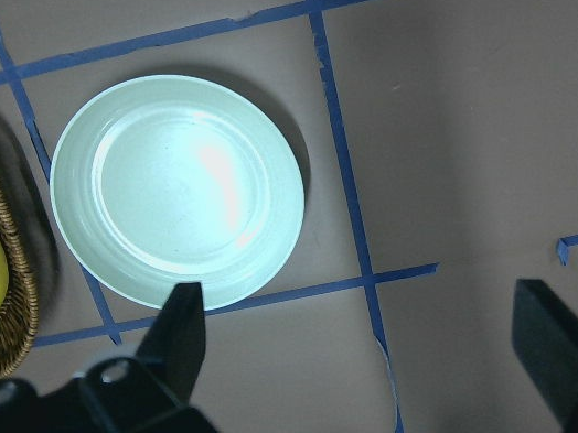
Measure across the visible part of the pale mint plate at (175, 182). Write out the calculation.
True size: about 19.6 cm
Edge pixels: (50, 186), (303, 196)
Apparent size = sqrt((303 - 50)^2 + (196 - 186)^2) = 253 px
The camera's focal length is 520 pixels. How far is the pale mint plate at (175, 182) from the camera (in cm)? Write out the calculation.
Depth = focal length * true size / apparent size = 520 * 19.6 / 253 = 40.3 cm
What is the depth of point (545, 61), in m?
0.395
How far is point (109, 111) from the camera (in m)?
0.390
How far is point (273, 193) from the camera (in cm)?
41.4
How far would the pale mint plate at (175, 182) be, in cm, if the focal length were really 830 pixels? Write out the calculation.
Depth = focal length * true size / apparent size = 830 * 19.6 / 253 = 64.3 cm
